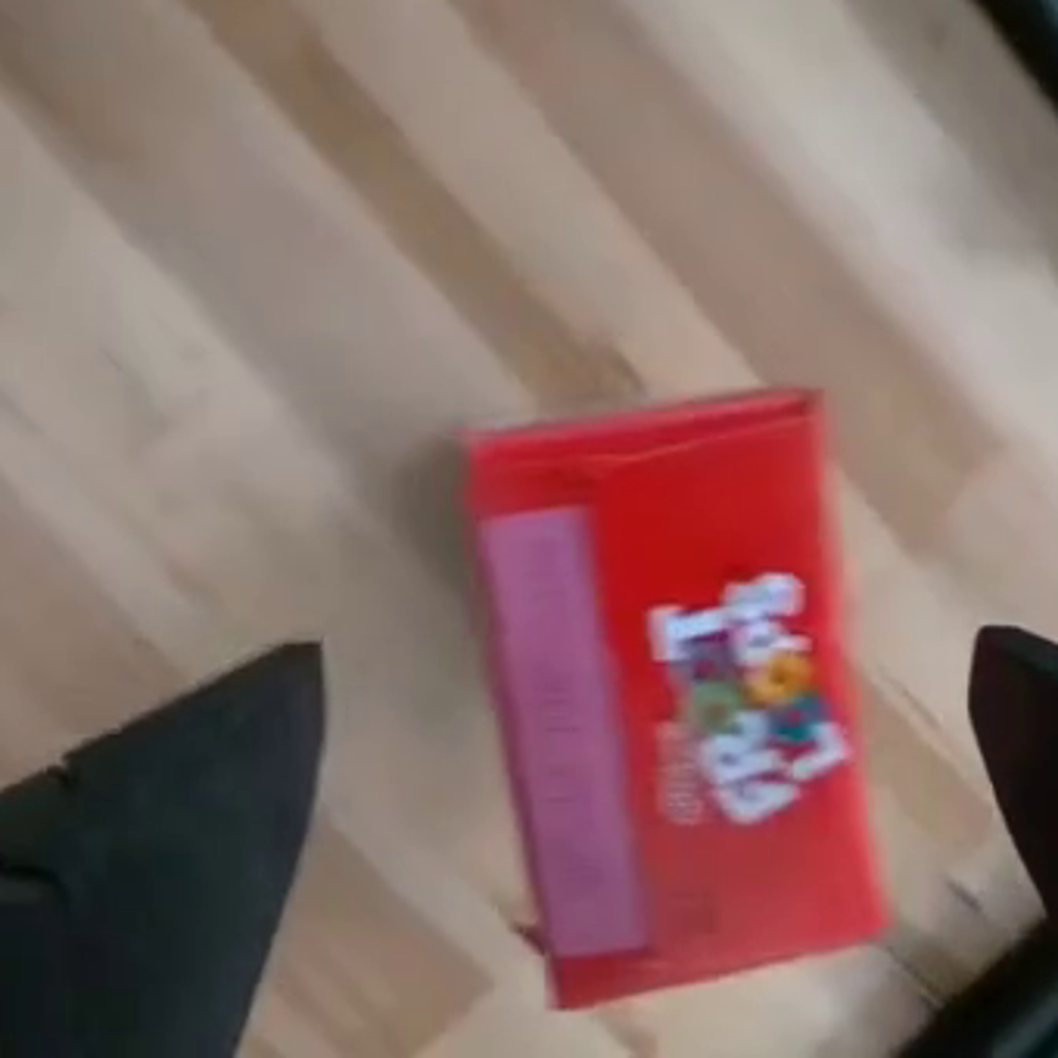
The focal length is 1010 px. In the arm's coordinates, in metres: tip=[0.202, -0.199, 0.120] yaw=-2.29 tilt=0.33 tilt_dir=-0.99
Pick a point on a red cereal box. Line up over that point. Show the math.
Red cereal box: pixel (676, 683)
Spot straight below the gripper: (648, 652)
Offset right in the image ≈ 0.003 m
Offset up in the image ≈ -0.004 m
Image right, in the arm's axes = (cos(yaw), sin(yaw)) = (cos(-2.29), sin(-2.29)) = (-0.659, -0.752)
Image up, in the arm's axes = (-sin(yaw), cos(yaw)) = (0.752, -0.659)
Move = offset right * image right + offset up * image up = 0.003 * (-0.659, -0.752) + (-0.004) * (0.752, -0.659) = (-0.005, 0.000) m
Target = tip + move = (0.202, -0.199) + (-0.005, 0.000) = (0.197, -0.199) m
Distance to move = sqrt((-0.005)^2 + 0.000^2) = 0.005 m
Lined up before the move (within 0.02 m)? 0.005 < 0.02, so yes
